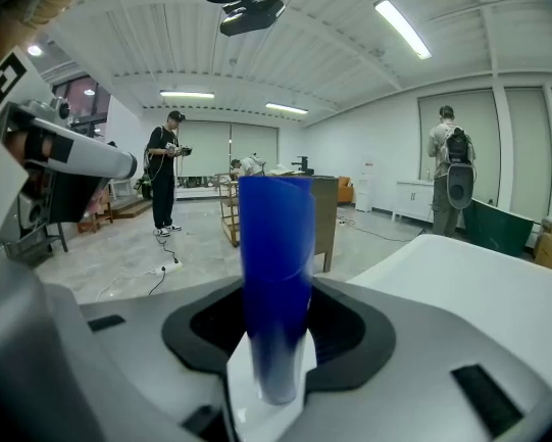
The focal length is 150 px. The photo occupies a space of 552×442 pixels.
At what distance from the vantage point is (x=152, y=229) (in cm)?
203.2

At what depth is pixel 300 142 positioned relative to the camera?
503.5 centimetres

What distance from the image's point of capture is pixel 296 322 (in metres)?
0.07

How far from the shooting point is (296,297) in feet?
0.22

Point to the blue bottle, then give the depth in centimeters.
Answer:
[276, 254], 6.3 centimeters

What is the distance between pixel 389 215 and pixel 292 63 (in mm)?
3485

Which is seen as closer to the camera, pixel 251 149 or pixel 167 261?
pixel 167 261

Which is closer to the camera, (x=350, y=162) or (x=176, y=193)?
(x=350, y=162)

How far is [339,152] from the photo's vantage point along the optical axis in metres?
3.83

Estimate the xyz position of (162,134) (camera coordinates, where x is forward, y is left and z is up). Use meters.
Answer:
(1.501, 1.435, 1.044)

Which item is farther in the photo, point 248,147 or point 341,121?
point 248,147

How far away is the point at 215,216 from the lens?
2.79m

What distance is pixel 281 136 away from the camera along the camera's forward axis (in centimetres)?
476.0

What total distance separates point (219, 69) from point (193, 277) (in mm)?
3432

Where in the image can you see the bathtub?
[486, 300]

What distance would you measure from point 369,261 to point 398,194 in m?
1.82

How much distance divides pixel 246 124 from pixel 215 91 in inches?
63.32

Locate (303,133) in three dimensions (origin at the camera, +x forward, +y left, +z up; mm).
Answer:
(4967, -987, 3163)

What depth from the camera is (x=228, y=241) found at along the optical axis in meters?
1.80
